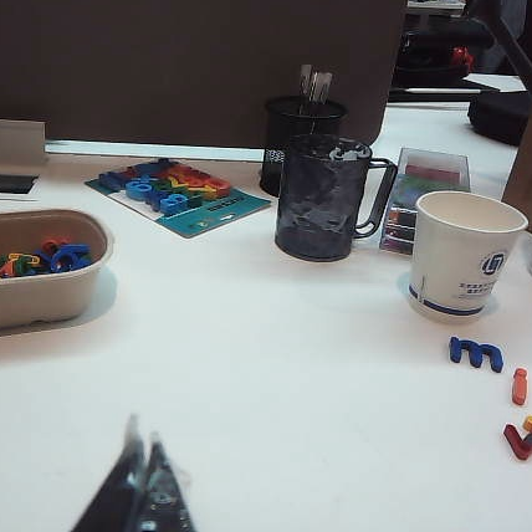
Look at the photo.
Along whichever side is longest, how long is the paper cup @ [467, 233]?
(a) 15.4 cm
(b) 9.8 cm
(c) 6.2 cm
(b)

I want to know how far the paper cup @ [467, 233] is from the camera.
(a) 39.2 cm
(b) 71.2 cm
(a)

